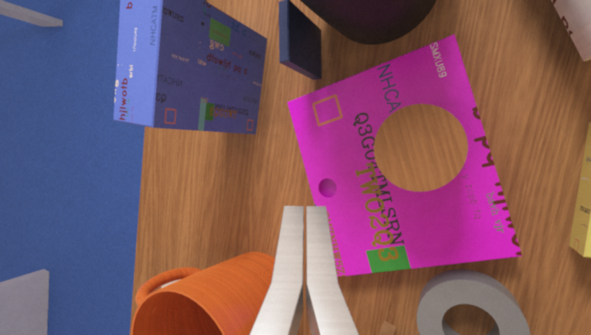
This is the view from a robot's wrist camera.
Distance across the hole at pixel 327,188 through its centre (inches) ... 0.6
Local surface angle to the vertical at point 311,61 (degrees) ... 0
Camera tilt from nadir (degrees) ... 26
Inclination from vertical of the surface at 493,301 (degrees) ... 90
